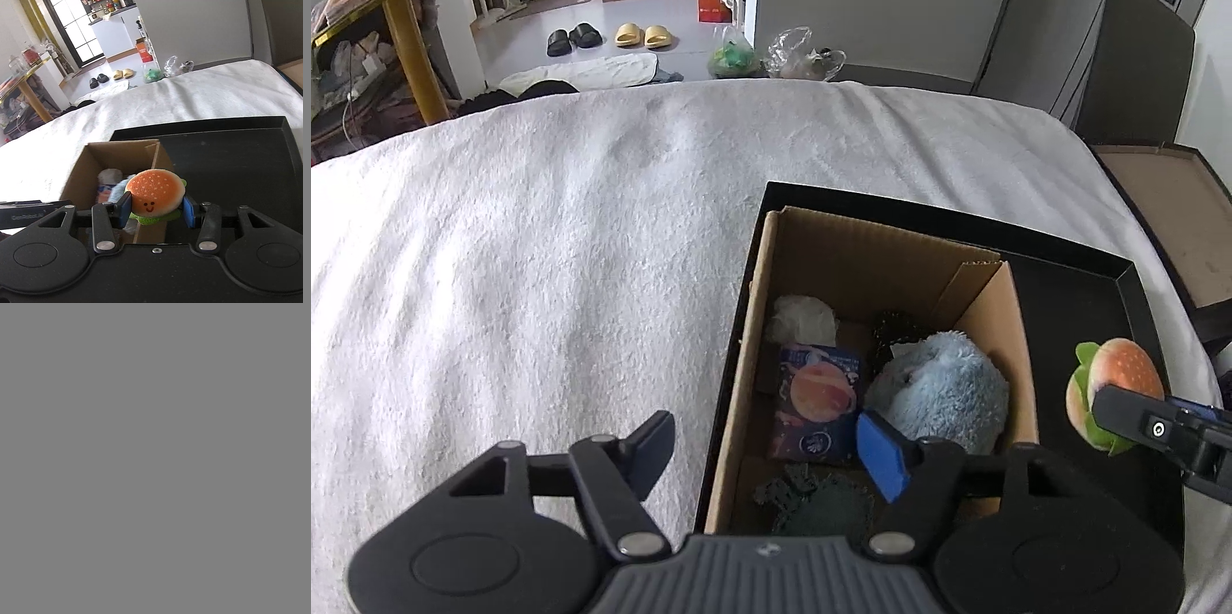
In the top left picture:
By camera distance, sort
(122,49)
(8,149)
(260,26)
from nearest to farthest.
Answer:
1. (8,149)
2. (260,26)
3. (122,49)

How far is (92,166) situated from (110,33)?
2.39 m

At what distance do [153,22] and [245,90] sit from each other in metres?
1.06

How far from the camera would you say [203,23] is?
1028mm

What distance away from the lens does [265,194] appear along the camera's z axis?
0.23 metres

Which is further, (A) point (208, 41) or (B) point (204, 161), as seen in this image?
(A) point (208, 41)

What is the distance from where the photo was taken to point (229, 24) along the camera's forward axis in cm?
100.9

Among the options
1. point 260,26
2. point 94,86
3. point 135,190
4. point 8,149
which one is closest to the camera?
point 135,190

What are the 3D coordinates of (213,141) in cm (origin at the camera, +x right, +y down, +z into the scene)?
(12.1, -1.9, 32.3)

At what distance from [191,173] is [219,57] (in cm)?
136.4

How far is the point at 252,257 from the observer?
1.72 inches

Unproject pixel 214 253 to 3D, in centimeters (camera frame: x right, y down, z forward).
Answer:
(2.2, 3.6, 5.1)

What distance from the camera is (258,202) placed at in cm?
22.1

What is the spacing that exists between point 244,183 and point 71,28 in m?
3.18

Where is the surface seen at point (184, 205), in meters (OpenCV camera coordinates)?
(0.022, 0.036, 0.110)

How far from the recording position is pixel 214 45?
1164 millimetres

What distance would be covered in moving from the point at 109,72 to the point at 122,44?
0.54 metres

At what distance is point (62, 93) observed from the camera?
1622 mm

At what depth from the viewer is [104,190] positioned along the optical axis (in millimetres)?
290

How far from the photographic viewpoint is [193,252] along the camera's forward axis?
5.3cm

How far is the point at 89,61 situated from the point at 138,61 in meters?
1.30

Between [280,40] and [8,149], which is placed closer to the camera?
[280,40]

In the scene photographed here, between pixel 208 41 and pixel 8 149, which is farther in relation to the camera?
pixel 208 41
